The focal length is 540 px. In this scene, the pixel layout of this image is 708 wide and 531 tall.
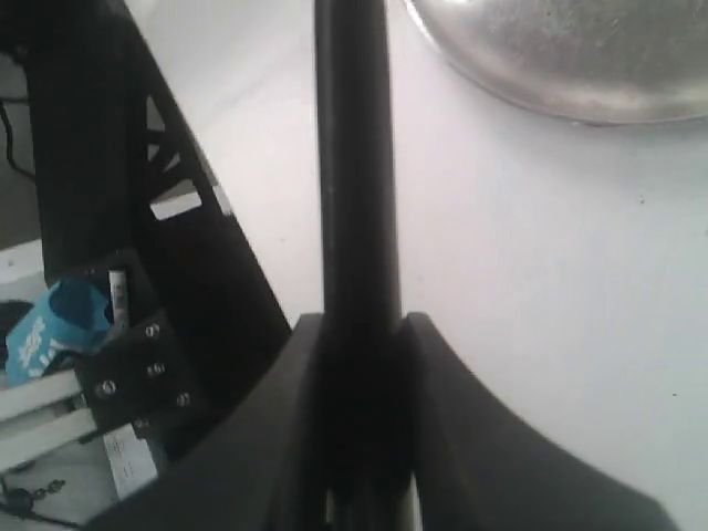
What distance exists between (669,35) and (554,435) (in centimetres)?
20.3

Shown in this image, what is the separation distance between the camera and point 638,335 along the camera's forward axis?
0.269 m

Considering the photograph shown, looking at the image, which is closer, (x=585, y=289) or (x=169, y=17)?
(x=585, y=289)

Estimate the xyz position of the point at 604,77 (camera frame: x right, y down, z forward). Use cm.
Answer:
(12.5, -8.0, 27.3)

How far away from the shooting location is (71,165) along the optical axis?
45.0 cm

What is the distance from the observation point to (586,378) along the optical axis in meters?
0.277

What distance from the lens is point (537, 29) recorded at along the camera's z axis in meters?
0.285

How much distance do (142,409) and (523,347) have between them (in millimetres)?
258

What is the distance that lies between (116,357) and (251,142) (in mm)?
181

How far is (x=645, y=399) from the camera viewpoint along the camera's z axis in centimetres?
26.6

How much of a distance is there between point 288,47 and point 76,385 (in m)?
0.284

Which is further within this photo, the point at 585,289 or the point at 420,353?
the point at 585,289

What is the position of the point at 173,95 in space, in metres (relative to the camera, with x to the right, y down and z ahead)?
(-0.131, -0.104, 0.401)

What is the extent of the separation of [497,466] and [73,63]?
463 mm

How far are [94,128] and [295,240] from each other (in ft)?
0.680

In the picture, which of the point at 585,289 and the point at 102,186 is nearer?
the point at 585,289

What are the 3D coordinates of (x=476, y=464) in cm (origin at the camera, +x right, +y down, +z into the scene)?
(1.5, 2.7, 6.6)

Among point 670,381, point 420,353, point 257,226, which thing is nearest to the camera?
point 420,353

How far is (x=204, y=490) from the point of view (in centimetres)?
6.4

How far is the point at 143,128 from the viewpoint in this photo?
1.363 feet

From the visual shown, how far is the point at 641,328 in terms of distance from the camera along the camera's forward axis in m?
0.269

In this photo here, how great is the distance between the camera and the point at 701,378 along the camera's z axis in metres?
0.258

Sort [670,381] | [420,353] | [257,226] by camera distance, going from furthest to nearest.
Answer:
[257,226] → [670,381] → [420,353]
